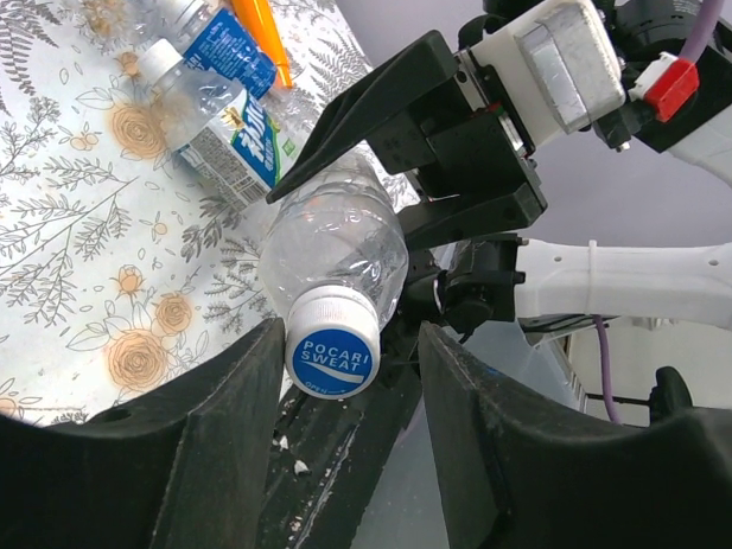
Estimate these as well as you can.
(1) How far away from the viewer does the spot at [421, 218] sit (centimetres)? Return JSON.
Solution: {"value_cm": 26.9}
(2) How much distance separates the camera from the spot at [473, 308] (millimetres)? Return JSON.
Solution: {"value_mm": 451}
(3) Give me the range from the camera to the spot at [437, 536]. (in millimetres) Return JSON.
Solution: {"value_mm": 501}
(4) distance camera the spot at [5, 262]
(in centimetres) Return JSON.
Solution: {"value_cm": 26.4}
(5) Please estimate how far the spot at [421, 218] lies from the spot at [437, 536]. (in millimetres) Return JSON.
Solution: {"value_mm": 394}
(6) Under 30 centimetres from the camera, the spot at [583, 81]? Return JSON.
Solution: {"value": true}
